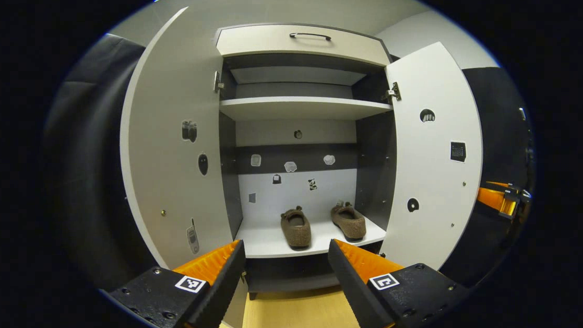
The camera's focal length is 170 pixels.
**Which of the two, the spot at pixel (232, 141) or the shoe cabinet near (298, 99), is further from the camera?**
the spot at pixel (232, 141)

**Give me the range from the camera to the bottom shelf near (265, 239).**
approx. 18.2 inches

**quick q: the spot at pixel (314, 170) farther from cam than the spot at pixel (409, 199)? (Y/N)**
Y

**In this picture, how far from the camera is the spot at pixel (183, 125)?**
approx. 7.9 inches

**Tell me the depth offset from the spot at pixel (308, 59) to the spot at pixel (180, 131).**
approx. -7.9 inches

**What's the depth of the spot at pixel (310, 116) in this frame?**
approx. 22.4 inches

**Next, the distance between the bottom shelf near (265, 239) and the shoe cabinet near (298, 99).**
approx. 18.2 inches

